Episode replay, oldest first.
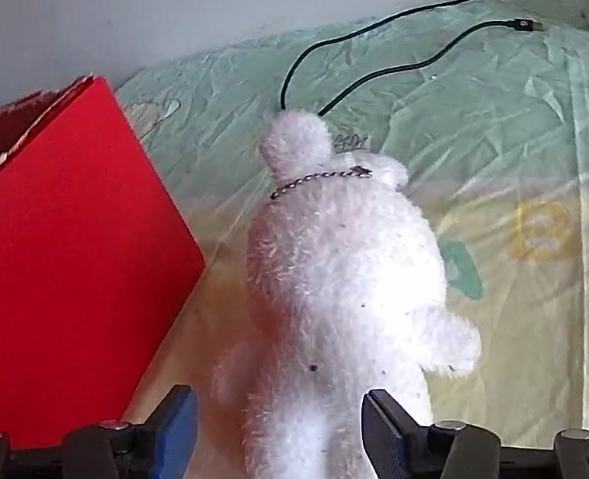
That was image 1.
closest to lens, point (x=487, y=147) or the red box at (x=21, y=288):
red box at (x=21, y=288)
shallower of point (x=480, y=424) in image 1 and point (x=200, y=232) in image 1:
point (x=480, y=424) in image 1
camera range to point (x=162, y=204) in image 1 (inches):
11.8
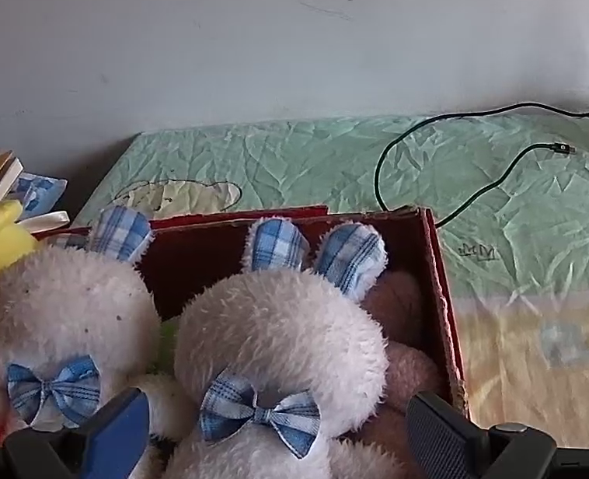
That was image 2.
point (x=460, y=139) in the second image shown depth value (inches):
23.2
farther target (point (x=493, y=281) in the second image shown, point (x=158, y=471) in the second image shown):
point (x=493, y=281) in the second image shown
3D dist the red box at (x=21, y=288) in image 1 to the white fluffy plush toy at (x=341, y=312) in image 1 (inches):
5.1
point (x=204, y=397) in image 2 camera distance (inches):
7.6
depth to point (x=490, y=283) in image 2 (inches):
16.5
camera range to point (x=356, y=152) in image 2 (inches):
23.5
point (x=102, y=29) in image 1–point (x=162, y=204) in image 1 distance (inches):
20.8
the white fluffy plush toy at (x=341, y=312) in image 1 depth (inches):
7.6
